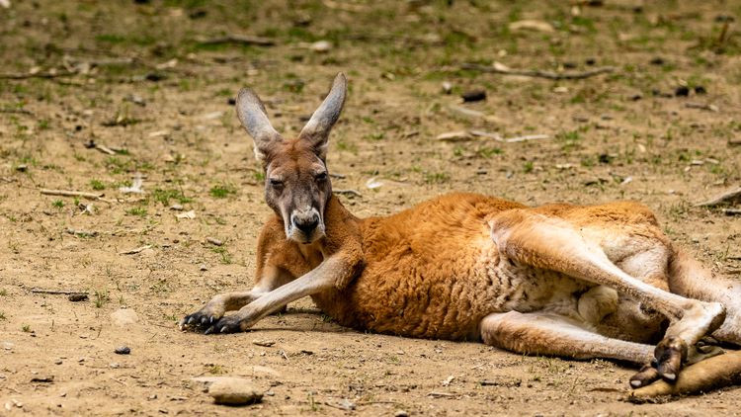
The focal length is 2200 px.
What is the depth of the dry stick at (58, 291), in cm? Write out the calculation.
Edge pixels: (29, 290), (88, 294)
Actual span ≈ 33.8 cm
Apparent span = sqrt((88 - 29)^2 + (294 - 290)^2) = 59 px
Depth = focal length * actual span / apparent span = 2200 * 33.8 / 59 = 1260.3 cm
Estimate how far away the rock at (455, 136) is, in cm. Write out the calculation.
Edge pixels: (436, 138), (473, 135)
Actual span ≈ 33.5 cm
Apparent span = sqrt((473 - 436)^2 + (138 - 135)^2) = 37 px
Depth = focal length * actual span / apparent span = 2200 * 33.5 / 37 = 1991.9 cm
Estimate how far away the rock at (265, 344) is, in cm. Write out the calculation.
Edge pixels: (252, 342), (275, 343)
Actual span ≈ 11.8 cm
Apparent span = sqrt((275 - 252)^2 + (343 - 342)^2) = 23 px
Depth = focal length * actual span / apparent span = 2200 * 11.8 / 23 = 1128.7 cm
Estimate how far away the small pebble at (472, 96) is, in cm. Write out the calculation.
Edge pixels: (461, 98), (486, 94)
Actual span ≈ 25.9 cm
Apparent span = sqrt((486 - 461)^2 + (98 - 94)^2) = 25 px
Depth = focal length * actual span / apparent span = 2200 * 25.9 / 25 = 2279.2 cm
